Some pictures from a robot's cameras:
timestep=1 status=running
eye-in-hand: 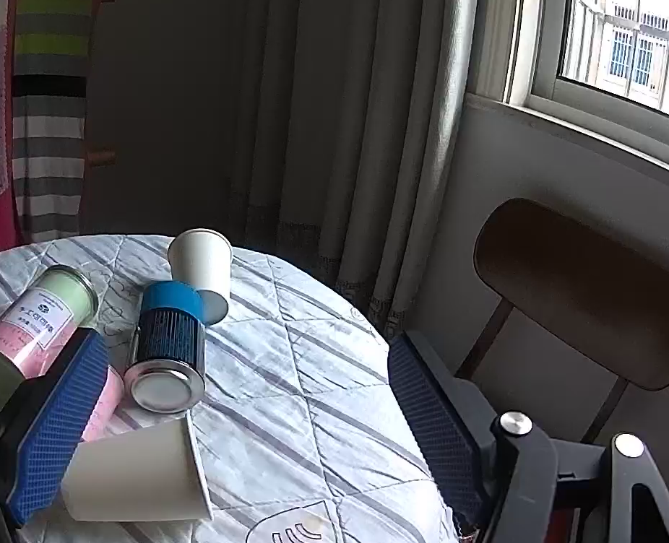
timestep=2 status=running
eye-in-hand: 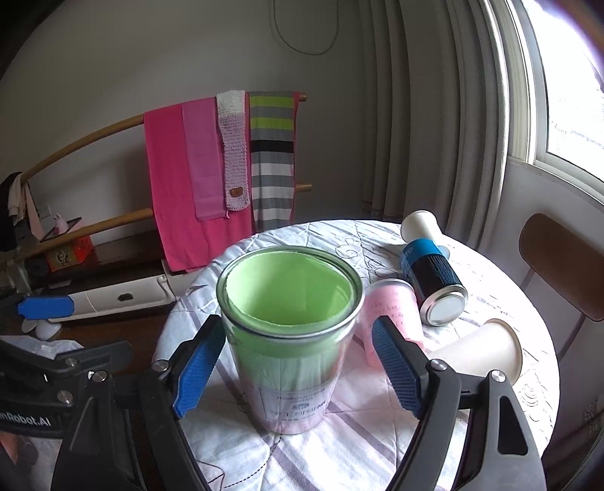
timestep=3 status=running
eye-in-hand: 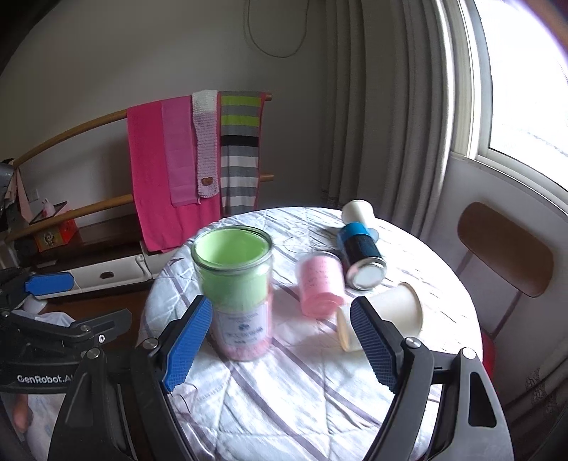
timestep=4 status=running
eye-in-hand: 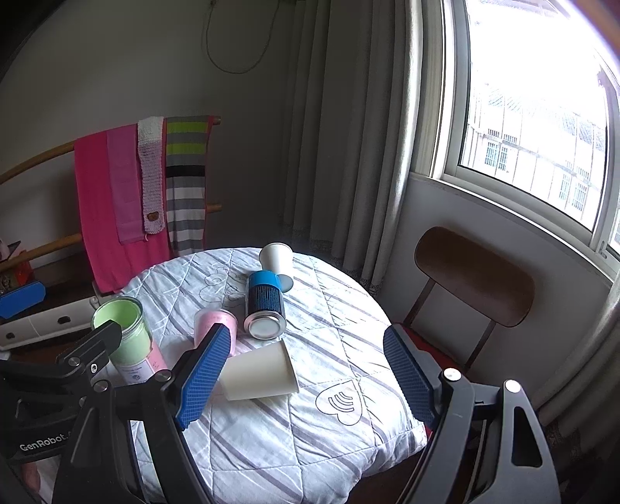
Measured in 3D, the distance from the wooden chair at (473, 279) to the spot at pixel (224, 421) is 28 inches.
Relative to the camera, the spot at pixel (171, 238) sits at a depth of 42 inches.
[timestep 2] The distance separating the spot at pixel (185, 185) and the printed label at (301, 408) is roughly 40 inches.
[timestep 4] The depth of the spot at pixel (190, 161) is 38 inches.
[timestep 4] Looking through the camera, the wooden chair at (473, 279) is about 23 inches away.
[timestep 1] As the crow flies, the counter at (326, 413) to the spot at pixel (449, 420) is 11 inches.
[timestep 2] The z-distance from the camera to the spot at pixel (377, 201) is 48 inches.
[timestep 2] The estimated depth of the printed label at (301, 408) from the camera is 4 inches.
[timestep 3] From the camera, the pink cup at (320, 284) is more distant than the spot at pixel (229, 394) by 3 inches.
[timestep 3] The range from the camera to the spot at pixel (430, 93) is 21 inches.
